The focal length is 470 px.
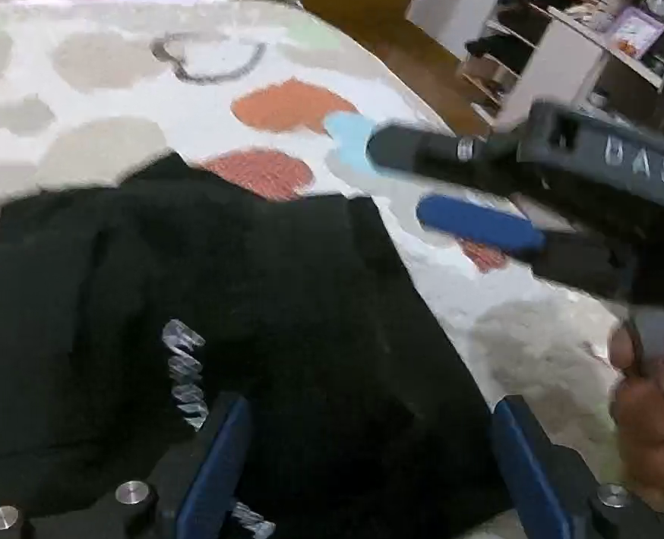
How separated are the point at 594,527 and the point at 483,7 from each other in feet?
9.627

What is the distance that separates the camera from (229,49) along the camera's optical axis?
0.434 metres

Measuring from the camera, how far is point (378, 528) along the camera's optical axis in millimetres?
151

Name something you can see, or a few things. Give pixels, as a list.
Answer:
- pants (224, 326)

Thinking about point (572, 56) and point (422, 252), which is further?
point (572, 56)

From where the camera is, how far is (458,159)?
0.467ft

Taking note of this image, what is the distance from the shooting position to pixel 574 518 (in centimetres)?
6.4

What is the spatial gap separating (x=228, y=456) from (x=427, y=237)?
24.2 cm

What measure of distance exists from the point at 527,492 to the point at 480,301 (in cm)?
20.9

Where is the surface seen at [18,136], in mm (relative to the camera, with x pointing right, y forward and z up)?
(-219, 262, 94)

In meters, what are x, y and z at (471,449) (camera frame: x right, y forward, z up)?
(0.058, 0.181, -0.076)

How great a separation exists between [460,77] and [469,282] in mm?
2259

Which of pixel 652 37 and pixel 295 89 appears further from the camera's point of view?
pixel 652 37

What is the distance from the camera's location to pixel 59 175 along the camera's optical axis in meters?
0.247

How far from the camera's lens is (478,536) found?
0.550 feet

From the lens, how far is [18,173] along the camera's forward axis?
238 mm

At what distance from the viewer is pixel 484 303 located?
0.283m
